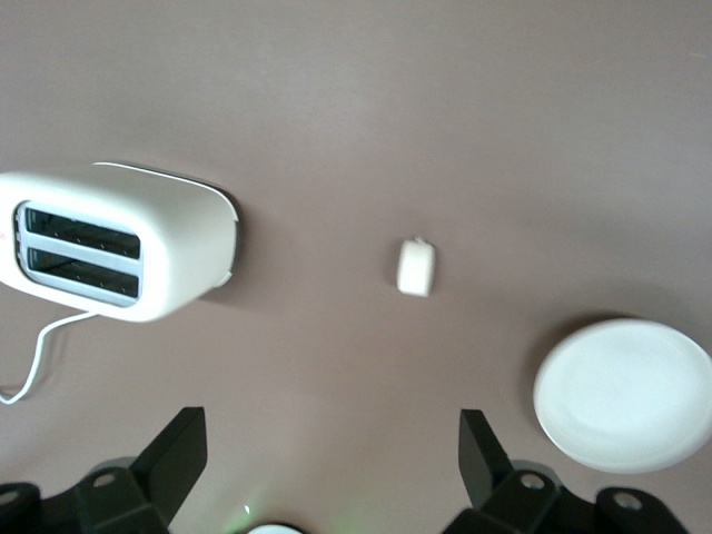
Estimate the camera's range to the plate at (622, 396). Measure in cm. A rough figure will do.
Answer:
about 53 centimetres
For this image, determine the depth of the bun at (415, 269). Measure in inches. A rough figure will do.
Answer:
about 20 inches
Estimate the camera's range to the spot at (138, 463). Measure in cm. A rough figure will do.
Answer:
about 12 centimetres
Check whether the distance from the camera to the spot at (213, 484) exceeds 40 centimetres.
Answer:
yes
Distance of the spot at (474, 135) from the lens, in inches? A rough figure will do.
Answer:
about 19 inches
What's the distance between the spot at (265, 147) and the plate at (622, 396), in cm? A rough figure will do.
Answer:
about 54 centimetres
